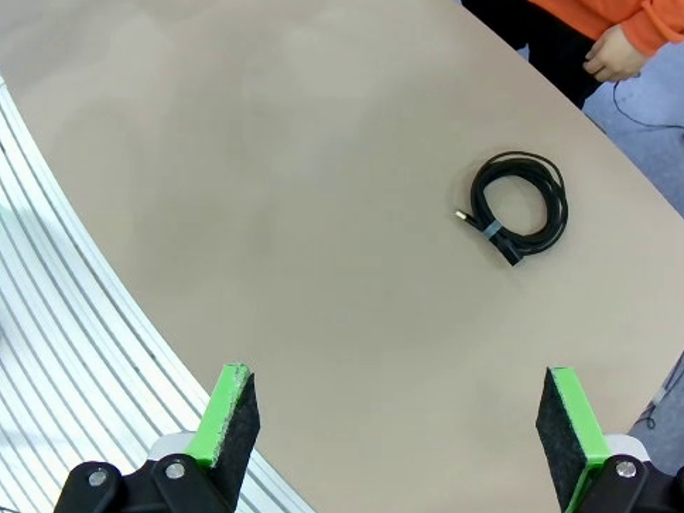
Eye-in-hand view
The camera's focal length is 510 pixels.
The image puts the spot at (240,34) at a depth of 647 mm.
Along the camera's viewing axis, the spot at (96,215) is 562 mm out.
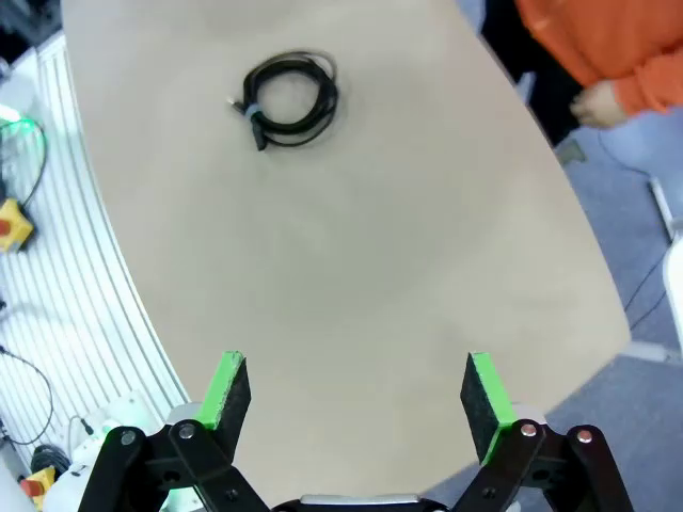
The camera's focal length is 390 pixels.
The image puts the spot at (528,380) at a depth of 469 mm.
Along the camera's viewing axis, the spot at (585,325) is 477 mm out.
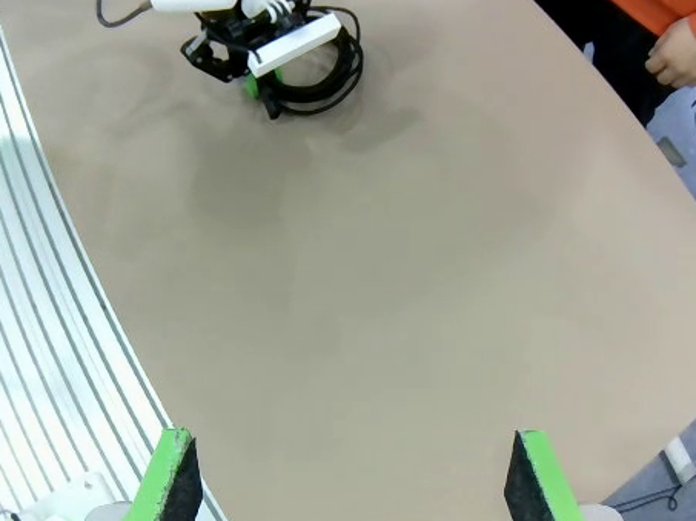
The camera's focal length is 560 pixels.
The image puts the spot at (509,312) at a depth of 514 mm.
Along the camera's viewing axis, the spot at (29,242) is 681 mm out.
